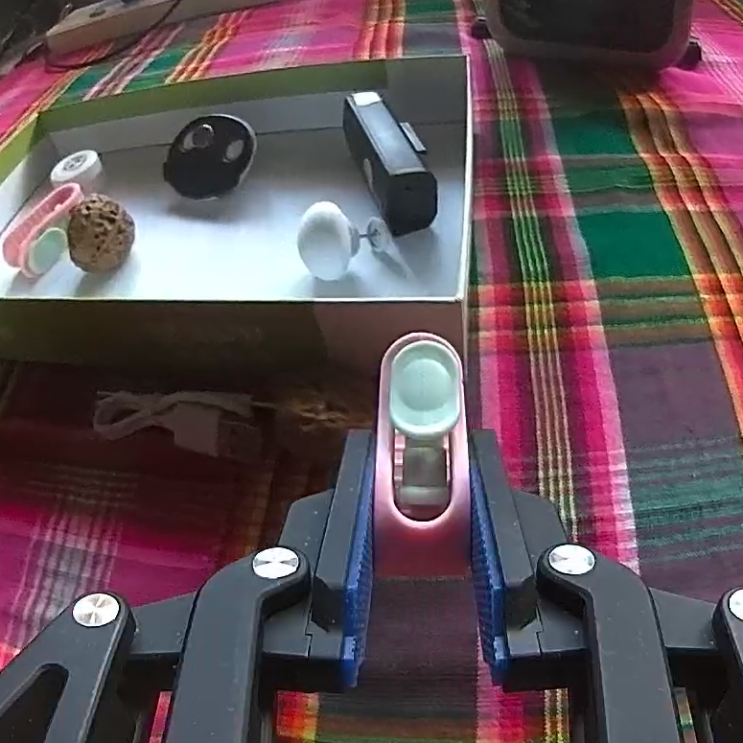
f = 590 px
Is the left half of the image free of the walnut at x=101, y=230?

No.

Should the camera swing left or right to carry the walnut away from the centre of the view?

Right.

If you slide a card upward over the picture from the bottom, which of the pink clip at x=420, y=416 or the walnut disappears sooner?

The pink clip.

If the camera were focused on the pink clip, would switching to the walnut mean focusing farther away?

Yes.

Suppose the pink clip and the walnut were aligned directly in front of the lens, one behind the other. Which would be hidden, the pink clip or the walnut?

The walnut.

